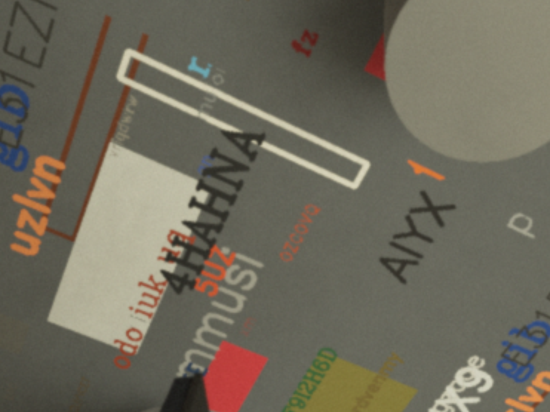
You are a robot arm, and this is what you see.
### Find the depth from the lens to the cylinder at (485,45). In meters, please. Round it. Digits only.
0.13

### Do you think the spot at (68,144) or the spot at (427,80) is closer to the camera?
spot at (427,80)

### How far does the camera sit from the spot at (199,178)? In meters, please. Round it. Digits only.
0.20

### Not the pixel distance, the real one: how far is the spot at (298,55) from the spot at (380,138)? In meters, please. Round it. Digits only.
0.03

